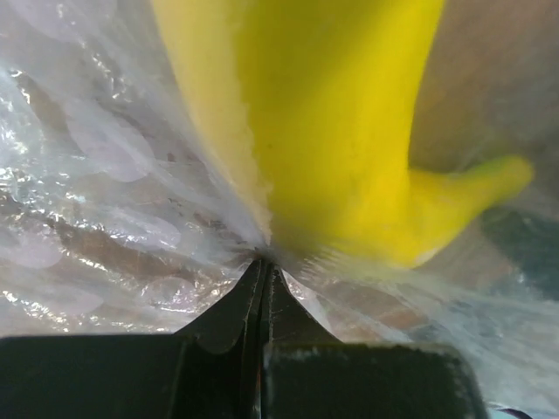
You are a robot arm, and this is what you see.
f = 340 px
Depth reading at point (247, 99), in inches?
Answer: 3.7
Which of point (276, 367) and point (204, 152) is the camera farther from?
Answer: point (204, 152)
So how far is point (342, 291) from point (263, 258), in inches?
Answer: 1.7
